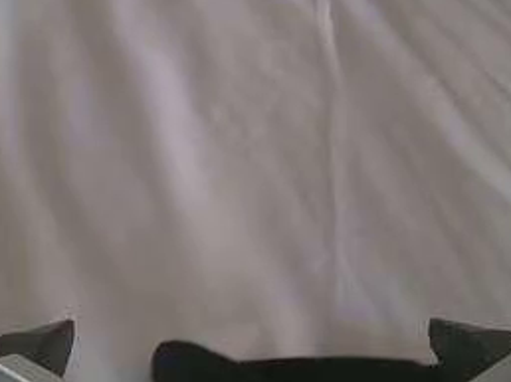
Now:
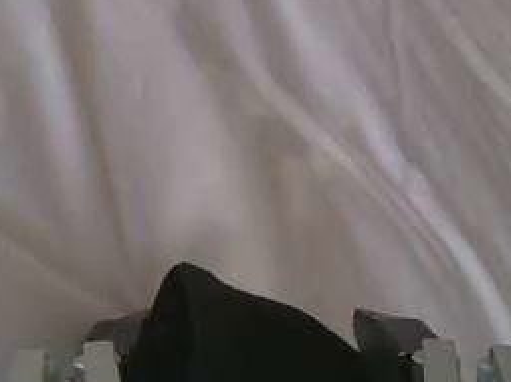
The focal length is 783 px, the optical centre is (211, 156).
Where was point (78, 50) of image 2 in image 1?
out of view
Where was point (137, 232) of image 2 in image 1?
out of view
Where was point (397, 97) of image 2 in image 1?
[330, 262]
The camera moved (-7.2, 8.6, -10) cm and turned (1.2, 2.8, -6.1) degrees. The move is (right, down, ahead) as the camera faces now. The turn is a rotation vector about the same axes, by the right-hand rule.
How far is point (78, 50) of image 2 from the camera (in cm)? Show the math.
Match in image 1: out of view, so can't triangulate
Depth by eye ≈ 25.4 cm
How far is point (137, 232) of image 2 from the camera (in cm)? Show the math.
Match in image 1: out of view, so can't triangulate
Depth by eye ≈ 21.4 cm
